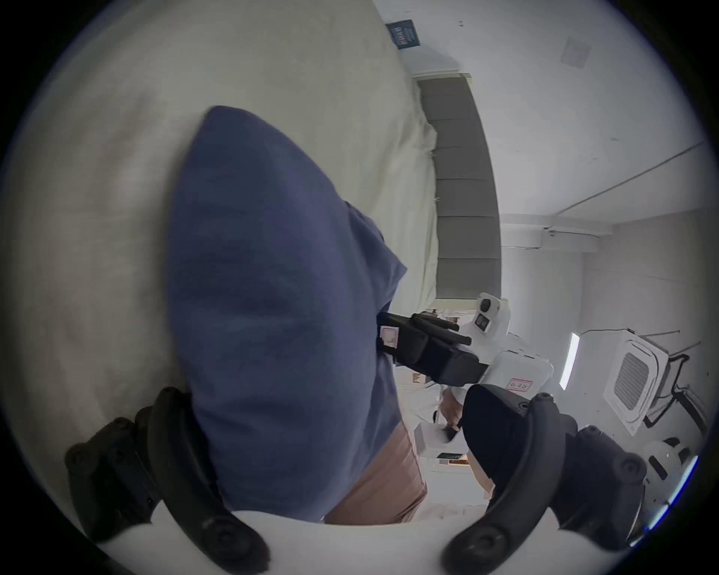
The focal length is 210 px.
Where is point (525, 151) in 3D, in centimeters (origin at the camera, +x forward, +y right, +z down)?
(131.2, 155.7, -128.8)

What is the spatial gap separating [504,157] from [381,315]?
2.351 meters

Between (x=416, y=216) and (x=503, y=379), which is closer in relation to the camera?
(x=503, y=379)

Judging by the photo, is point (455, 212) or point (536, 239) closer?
point (455, 212)

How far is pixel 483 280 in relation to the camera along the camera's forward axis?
2.399 ft

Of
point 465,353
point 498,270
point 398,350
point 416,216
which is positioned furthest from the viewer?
point 498,270

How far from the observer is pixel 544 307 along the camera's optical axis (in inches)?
170.93

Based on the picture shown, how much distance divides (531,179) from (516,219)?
2314 mm

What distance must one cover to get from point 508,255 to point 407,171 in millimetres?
5780

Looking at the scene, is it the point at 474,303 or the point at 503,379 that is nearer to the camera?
the point at 503,379

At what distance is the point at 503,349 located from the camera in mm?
173

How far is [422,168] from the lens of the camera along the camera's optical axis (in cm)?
57.3

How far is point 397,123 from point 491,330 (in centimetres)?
38.1

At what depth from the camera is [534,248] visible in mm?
4372

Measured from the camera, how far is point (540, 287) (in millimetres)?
4391

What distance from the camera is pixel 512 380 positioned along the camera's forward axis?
166 millimetres

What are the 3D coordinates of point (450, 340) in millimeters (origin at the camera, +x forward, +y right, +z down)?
(180, 83, 48)

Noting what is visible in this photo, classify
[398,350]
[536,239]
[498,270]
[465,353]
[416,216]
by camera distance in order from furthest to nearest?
1. [536,239]
2. [498,270]
3. [416,216]
4. [398,350]
5. [465,353]

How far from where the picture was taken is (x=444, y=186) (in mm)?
735

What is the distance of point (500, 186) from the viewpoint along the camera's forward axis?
2308 mm

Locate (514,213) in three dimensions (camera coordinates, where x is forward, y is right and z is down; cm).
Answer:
(364.0, 335.9, -162.8)

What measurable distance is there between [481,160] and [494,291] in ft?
1.763

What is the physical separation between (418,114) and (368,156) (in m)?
0.614
